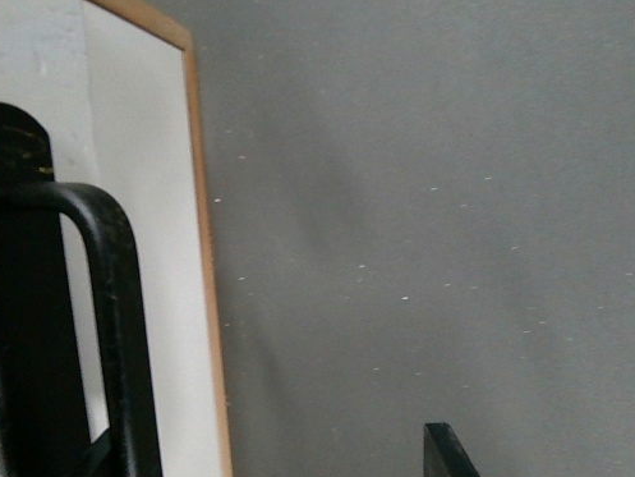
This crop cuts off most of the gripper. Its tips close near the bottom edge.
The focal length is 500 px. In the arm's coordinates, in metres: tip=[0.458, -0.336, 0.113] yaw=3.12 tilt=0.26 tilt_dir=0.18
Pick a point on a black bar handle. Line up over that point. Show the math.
Black bar handle: at (116, 342)
Going straight down, the gripper lands at: (350, 349)
Gap right in the picture ≈ -0.023 m
Gap up in the picture ≈ 0.052 m
Picture right, in the arm's axes = (cos(yaw), sin(yaw)) = (cos(3.12), sin(3.12)) = (-1.000, 0.022)
Picture up, in the arm's axes = (-sin(yaw), cos(yaw)) = (-0.022, -1.000)
Move = gap right × picture right + gap up × picture up = -0.023 × (-1.000, 0.022) + 0.052 × (-0.022, -1.000) = (0.022, -0.053) m
New position = tip + move = (0.458, -0.336) + (0.022, -0.053) = (0.480, -0.389) m
Length of the move = √(0.022² + (-0.053)²) = 0.057 m
Lined up to begin with (within 0.02 m)? 0.057 ≥ 0.02, so no
